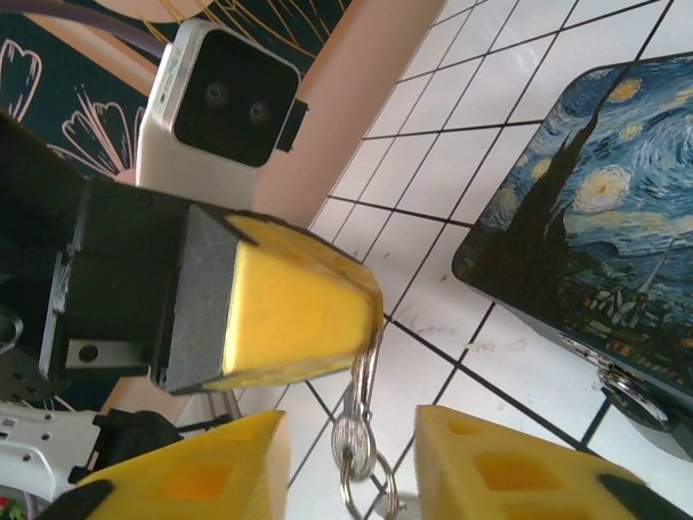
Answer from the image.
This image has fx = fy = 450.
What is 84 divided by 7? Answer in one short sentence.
84 divided by 7 is 12.

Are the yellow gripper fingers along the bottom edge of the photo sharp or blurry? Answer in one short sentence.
They look somewhat blurry.

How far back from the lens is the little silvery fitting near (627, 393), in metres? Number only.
0.172

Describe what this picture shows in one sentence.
A robot arm with a yellow-tipped gripper holds a metal clasp with a ring above a white tiled surface, with a box decorated with a swirling night-sky painting to the right and another gripper's yellow fingers at the bottom.

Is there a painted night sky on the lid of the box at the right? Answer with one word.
Yes

